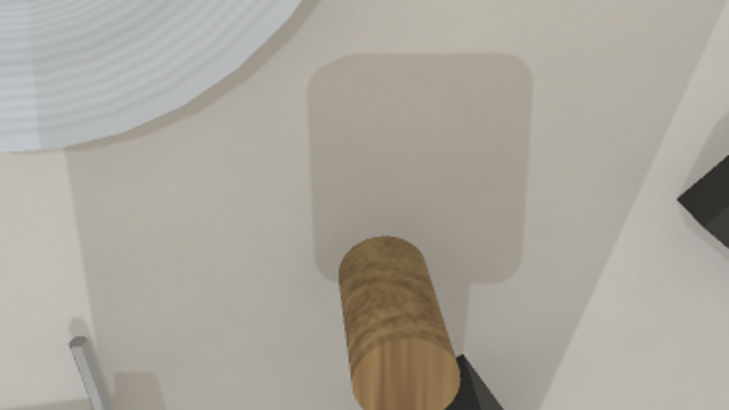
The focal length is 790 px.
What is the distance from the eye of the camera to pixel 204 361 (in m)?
0.201

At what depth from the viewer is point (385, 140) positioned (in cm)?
17.7

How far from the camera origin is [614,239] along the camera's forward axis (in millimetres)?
195

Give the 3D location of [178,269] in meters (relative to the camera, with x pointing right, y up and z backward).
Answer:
(-0.045, -0.016, -0.187)

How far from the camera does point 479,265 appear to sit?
7.67 inches

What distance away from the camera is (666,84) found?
0.177m

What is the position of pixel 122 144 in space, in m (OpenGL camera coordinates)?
(-0.054, 0.014, -0.170)

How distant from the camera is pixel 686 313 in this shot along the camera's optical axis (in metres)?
0.207

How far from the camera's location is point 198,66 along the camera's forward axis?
0.487ft

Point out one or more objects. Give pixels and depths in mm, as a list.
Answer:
- cylinder (395, 333): 156 mm

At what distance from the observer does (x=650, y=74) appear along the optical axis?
17.6cm
